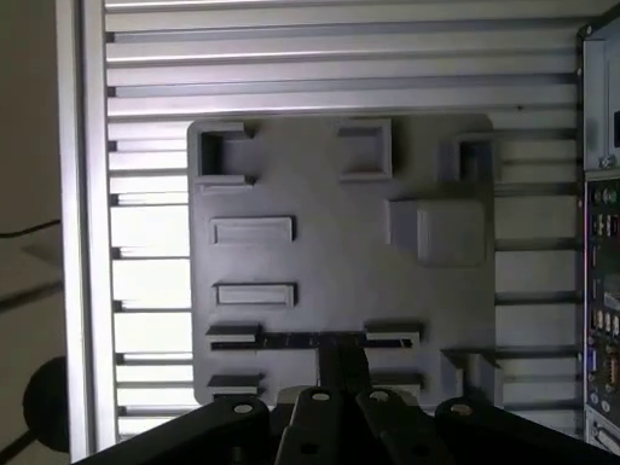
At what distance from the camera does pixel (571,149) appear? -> About 34.2 centimetres.
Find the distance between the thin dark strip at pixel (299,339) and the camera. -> 33.8 centimetres.
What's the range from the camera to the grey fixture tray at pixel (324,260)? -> 34.1 centimetres or so.
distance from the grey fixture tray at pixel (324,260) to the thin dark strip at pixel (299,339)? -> About 5.9 centimetres, straight-line.
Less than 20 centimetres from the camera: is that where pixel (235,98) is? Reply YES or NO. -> NO.
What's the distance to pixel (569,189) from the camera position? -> Approximately 34.4 centimetres.
